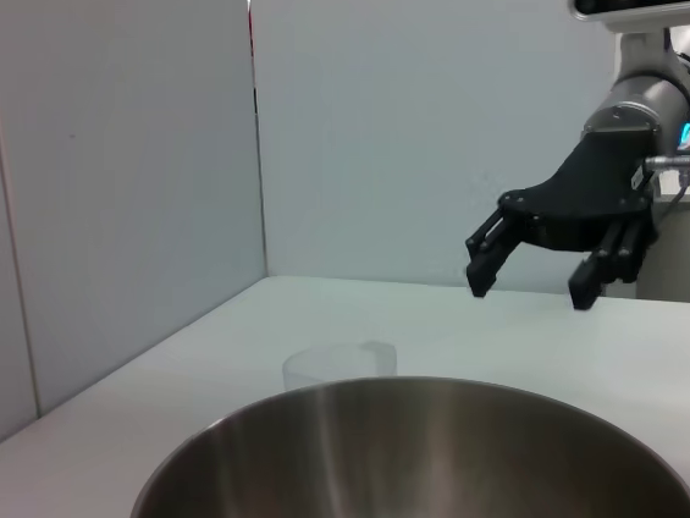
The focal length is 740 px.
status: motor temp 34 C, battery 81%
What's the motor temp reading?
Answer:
34 C
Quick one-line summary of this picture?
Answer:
A black robot gripper hangs over a white work surface holding a big metal vessel and a small clear container.
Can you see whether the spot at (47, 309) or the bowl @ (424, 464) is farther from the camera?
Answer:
the spot at (47, 309)
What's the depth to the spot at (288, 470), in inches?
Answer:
15.1 inches
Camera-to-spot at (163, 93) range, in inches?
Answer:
27.5 inches
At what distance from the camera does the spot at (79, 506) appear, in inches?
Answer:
17.7 inches
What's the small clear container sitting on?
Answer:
The white surface
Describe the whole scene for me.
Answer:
A large metal bowl or pot with a shiny inside fills the foreground, with a small clear container on the white surface behind it. A robot arm with a black two-fingered gripper reaches in from the right. Plain pale panels enclose the left and back of the work area.
